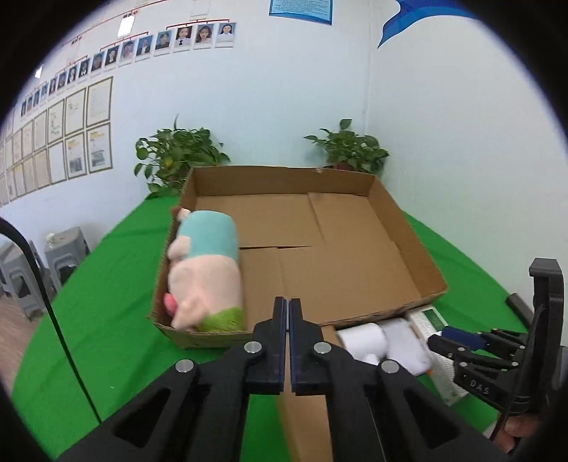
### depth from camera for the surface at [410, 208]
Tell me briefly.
I'd estimate 93 cm.

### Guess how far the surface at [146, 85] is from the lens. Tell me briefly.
It's roughly 88 cm from the lens.

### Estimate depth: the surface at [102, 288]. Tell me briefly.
About 33 cm.

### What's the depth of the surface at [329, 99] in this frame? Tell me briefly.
113 cm, roughly.

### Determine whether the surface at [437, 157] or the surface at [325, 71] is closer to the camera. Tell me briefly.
The surface at [437, 157], it seems.

